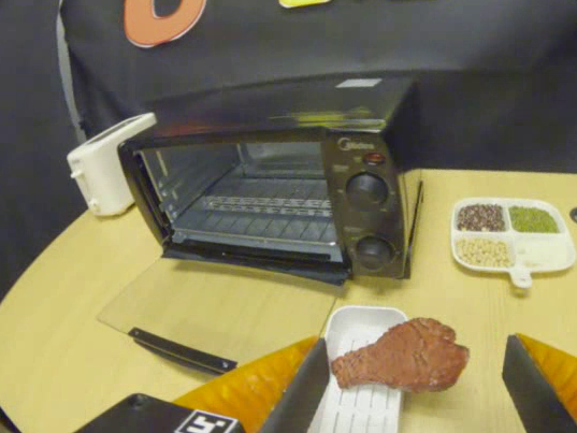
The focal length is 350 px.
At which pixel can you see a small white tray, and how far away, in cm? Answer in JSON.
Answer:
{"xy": [358, 418], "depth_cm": 22.2}

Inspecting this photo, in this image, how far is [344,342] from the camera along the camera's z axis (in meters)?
0.288

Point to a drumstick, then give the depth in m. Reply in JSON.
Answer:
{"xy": [403, 356], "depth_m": 0.212}

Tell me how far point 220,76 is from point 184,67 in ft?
0.359

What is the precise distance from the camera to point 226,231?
44.7 cm

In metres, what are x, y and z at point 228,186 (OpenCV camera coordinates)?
(-0.099, -0.053, 0.547)

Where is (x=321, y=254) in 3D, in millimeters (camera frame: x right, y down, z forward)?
(36, 48, 385)

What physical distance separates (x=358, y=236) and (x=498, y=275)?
0.172 metres

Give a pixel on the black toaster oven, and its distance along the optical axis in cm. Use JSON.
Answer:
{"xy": [283, 176], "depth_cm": 54.2}

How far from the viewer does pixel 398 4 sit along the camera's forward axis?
0.492 m

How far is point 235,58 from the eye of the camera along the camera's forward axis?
66.0 centimetres

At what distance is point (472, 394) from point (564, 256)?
224 millimetres

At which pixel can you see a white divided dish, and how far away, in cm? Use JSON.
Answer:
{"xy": [546, 255], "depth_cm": 31.3}

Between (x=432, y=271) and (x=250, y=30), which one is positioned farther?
(x=250, y=30)

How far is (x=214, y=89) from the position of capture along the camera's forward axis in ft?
2.348

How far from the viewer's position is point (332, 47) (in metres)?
0.584

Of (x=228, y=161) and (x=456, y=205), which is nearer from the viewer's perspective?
(x=456, y=205)

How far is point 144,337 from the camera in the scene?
1.073 feet

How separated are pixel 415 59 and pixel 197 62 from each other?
0.475 m

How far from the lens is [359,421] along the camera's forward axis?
0.719 feet

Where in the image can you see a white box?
(100, 166)

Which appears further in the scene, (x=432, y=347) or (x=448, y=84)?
(x=448, y=84)
